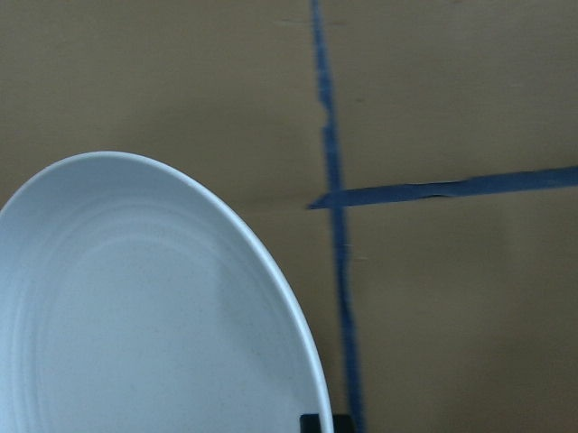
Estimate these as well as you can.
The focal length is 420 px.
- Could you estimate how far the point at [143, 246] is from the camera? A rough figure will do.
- 20 centimetres
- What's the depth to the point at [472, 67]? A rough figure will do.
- 23 centimetres
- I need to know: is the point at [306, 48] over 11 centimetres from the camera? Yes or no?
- yes
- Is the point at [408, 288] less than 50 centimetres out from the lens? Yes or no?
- yes
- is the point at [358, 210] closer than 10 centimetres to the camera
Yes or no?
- no
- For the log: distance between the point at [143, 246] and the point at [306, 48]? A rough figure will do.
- 16 centimetres
